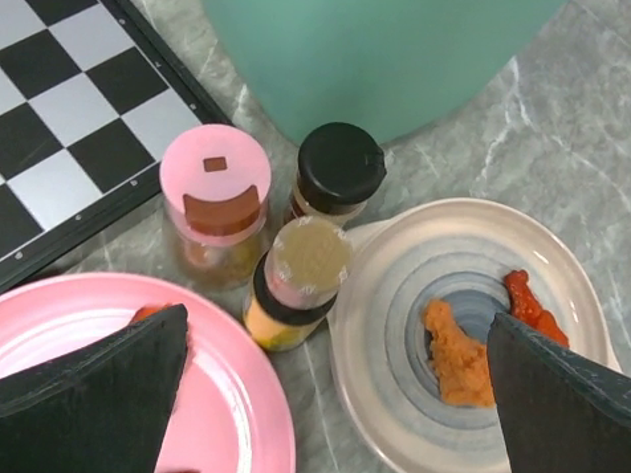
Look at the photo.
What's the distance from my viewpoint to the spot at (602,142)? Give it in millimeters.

Estimated at 402 millimeters.

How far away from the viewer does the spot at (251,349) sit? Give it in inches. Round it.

11 inches from the camera.

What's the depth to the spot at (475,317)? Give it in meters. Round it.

Depth: 0.33 meters.

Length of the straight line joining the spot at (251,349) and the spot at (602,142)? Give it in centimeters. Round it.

I'd say 32 centimeters.

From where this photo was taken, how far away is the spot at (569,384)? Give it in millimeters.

Maybe 88 millimeters.

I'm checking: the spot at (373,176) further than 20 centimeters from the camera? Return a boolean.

true

